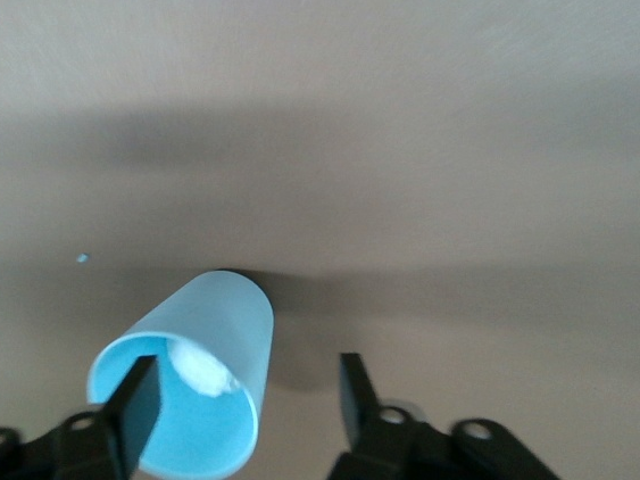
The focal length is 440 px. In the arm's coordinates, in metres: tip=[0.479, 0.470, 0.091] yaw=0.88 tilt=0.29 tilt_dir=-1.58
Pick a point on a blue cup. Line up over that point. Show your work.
Blue cup: at (209, 334)
Spot straight below the gripper: (250, 369)
Offset right in the image ≈ -0.019 m
Offset up in the image ≈ 0.007 m
Image right, in the arm's axes = (cos(yaw), sin(yaw)) = (cos(0.88), sin(0.88)) = (0.637, 0.771)
Image up, in the arm's axes = (-sin(yaw), cos(yaw)) = (-0.771, 0.637)
Move = offset right × image right + offset up × image up = -0.019 × (0.637, 0.771) + 0.007 × (-0.771, 0.637) = (-0.017, -0.010) m
New position = tip + move = (0.479, 0.470) + (-0.017, -0.010) = (0.462, 0.460) m
Length of the move = √((-0.017)² + (-0.010)²) = 0.01972 m
Lined up before the move (within 0.02 m)? 0.01972 < 0.02, so yes
